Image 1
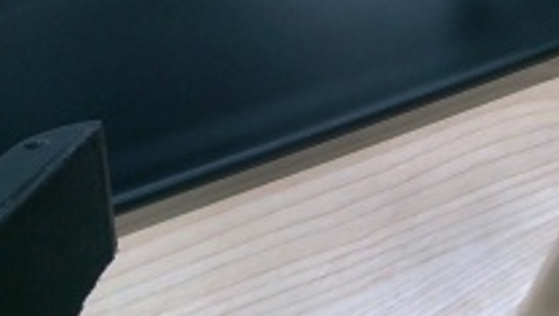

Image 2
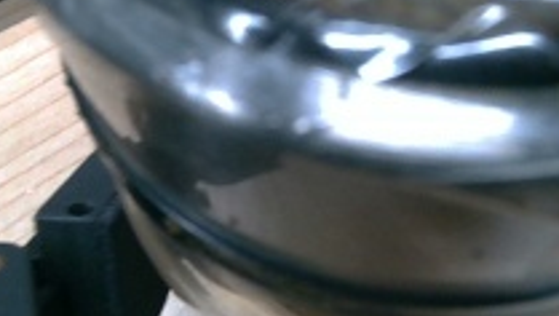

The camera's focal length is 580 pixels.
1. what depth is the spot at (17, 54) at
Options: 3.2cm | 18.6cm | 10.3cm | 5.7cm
18.6cm
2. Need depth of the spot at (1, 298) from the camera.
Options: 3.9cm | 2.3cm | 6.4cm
6.4cm
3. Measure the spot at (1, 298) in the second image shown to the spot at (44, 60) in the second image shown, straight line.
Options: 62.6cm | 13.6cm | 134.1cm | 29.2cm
13.6cm
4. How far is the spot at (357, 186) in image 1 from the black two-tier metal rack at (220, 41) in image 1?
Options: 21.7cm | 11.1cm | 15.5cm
11.1cm
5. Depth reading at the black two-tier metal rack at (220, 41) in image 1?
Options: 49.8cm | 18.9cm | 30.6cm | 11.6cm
30.6cm
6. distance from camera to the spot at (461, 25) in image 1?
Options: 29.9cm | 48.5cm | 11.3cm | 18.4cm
29.9cm
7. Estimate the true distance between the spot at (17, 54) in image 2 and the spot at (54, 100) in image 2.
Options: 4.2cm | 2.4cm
2.4cm
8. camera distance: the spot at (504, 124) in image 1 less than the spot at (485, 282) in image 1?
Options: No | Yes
No
